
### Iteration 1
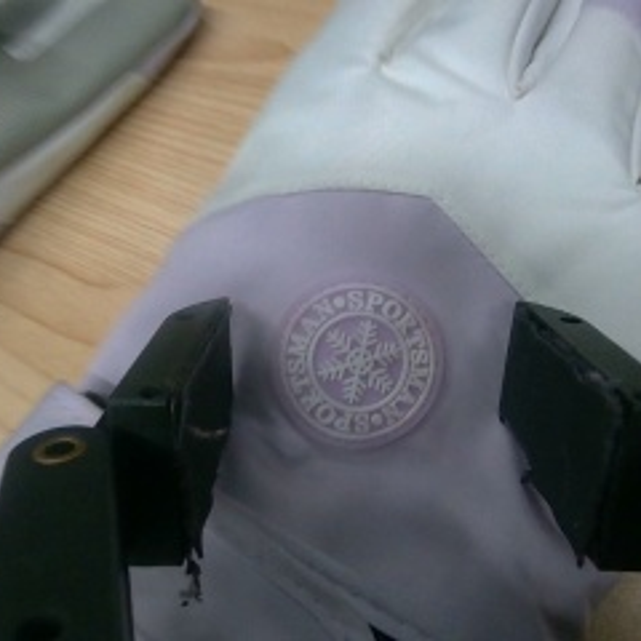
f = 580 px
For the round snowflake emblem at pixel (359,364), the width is 25 mm.

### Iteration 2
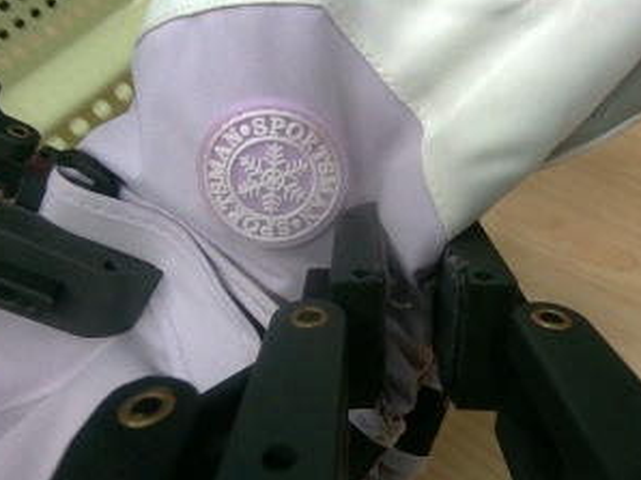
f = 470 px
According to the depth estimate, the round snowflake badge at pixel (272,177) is 86 mm from the camera.
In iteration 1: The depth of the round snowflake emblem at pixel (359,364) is 94 mm.
